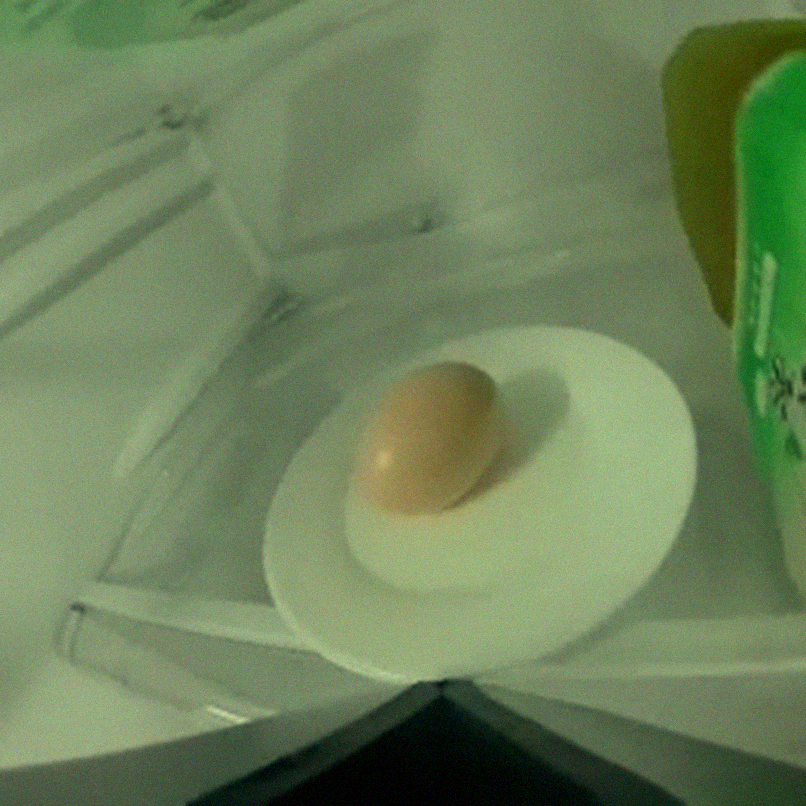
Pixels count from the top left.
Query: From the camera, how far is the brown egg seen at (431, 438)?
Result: 5.4 inches from the camera.
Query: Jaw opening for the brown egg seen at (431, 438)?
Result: 1.7 inches, roughly.
